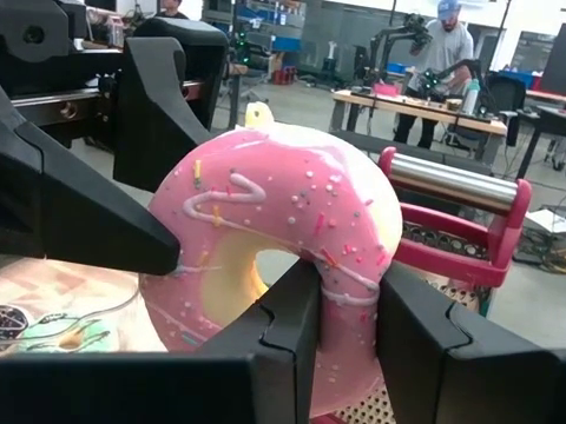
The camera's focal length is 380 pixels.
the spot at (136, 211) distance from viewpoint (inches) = 4.1
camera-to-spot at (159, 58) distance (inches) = 5.9
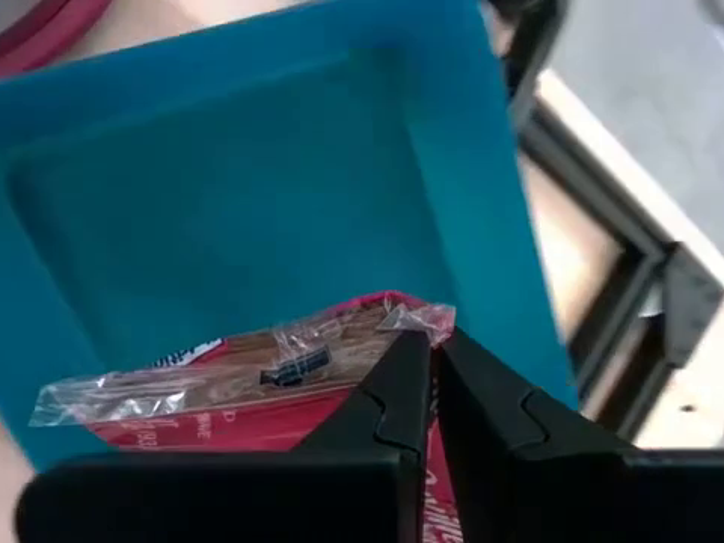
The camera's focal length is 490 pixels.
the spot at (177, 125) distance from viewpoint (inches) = 8.3
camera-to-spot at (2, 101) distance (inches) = 6.1
